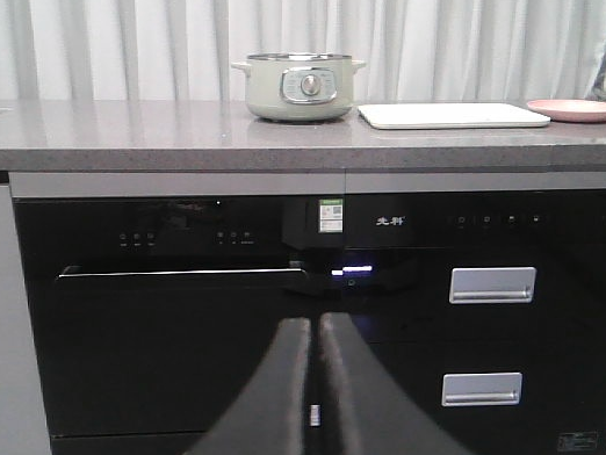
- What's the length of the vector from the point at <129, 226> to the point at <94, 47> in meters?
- Approximately 0.743 metres
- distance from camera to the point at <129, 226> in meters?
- Approximately 1.007 metres
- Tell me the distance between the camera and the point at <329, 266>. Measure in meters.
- Approximately 1.061 metres
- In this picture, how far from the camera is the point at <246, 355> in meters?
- Approximately 1.104 metres
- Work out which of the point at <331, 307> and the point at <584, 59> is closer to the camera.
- The point at <331, 307>
